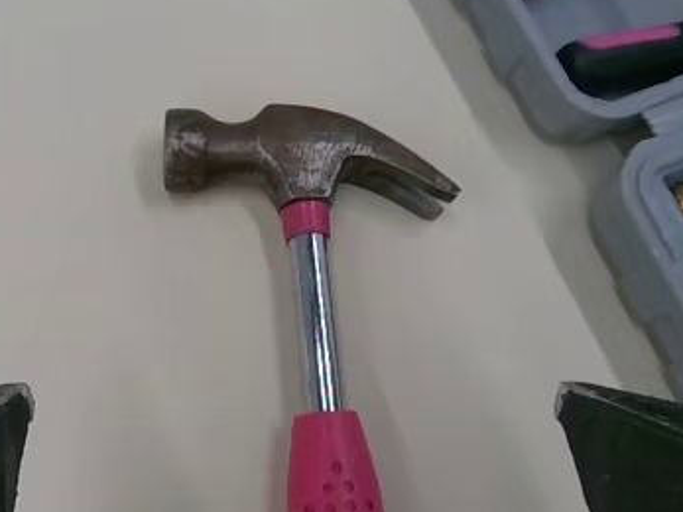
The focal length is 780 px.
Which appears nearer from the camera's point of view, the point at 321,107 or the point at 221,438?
the point at 221,438

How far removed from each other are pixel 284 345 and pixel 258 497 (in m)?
0.038

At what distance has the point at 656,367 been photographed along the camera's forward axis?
0.212m

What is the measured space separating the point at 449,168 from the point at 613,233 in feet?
0.148

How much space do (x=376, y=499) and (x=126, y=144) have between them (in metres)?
0.111

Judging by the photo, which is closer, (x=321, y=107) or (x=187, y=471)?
(x=187, y=471)

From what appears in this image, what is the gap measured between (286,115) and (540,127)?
0.076 m

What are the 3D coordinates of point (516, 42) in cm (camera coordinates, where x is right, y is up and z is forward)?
(4.5, 5.5, 21.8)

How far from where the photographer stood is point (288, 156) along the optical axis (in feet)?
0.641

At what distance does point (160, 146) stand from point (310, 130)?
0.134 ft

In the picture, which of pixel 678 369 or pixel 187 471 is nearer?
pixel 187 471

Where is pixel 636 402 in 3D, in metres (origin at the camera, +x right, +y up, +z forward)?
(0.033, -0.017, 0.092)

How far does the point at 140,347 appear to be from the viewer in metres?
0.186

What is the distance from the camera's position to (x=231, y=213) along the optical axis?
0.203 meters

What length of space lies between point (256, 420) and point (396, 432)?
3.5cm

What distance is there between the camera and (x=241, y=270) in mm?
198

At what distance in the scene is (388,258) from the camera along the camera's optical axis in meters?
0.207

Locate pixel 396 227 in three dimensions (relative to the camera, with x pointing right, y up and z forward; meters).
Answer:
(0.014, 0.007, 0.211)

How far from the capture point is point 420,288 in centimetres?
20.6

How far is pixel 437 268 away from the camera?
20.9 centimetres

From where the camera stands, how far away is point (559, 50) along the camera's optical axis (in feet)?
0.727
